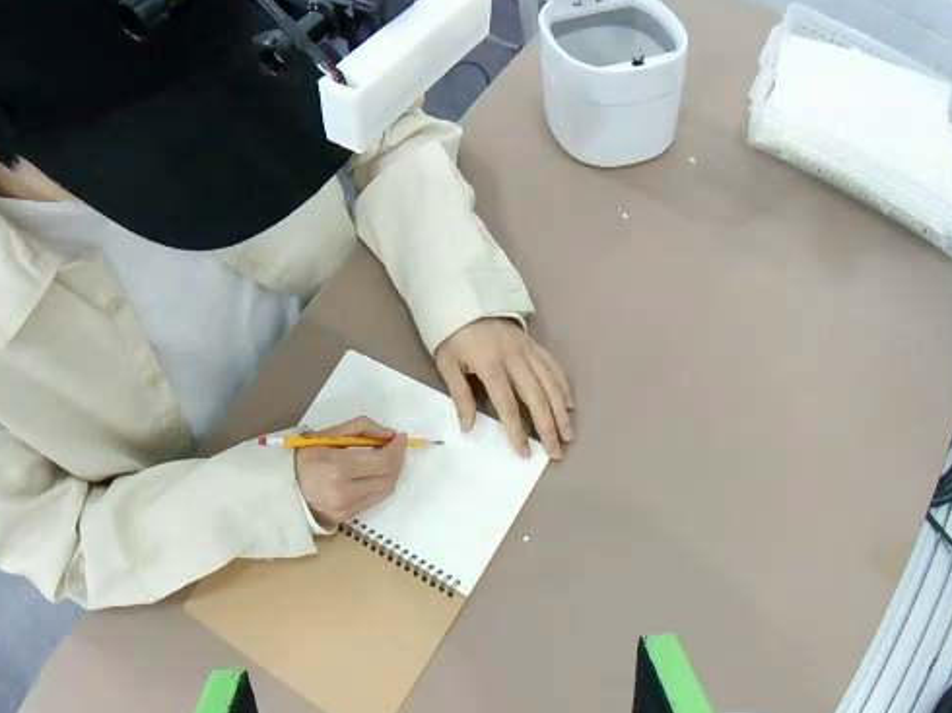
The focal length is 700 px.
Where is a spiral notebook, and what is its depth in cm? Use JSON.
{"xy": [346, 624], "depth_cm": 56.6}
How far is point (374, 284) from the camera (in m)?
0.657
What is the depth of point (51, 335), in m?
0.494
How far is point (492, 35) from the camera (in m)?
1.893
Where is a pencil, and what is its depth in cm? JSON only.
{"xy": [354, 443], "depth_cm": 54.4}
